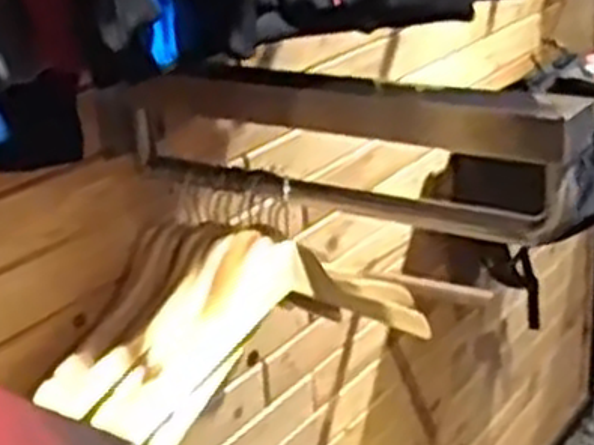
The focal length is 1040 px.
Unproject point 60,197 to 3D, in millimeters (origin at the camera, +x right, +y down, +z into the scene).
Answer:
(-235, -25, 1041)

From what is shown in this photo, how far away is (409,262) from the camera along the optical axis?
166.8cm

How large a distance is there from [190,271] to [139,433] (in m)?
0.18

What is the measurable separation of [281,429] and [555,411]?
1089 millimetres

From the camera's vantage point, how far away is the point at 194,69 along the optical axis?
1.00m

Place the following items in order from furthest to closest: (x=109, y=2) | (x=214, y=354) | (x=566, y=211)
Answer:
1. (x=214, y=354)
2. (x=566, y=211)
3. (x=109, y=2)

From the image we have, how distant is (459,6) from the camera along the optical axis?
0.98 metres

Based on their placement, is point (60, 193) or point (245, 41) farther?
point (60, 193)

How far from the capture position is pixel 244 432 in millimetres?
1360

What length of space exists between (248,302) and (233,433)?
376 millimetres

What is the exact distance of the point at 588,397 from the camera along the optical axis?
8.295ft

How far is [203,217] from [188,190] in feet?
0.11

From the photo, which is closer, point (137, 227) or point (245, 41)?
point (245, 41)

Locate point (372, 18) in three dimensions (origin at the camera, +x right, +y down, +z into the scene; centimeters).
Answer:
(6.6, -18.0, 92.6)

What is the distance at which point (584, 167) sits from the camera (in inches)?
61.59

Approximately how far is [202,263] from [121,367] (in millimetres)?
131

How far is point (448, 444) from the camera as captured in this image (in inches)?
77.21

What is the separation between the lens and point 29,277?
41.16 inches

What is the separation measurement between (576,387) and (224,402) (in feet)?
4.46

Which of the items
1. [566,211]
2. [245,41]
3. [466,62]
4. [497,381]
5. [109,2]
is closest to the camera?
[109,2]

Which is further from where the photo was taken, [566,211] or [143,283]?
[143,283]

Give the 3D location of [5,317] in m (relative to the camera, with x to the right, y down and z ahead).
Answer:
(-0.291, 0.095, 1.040)

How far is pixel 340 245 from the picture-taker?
58.30 inches
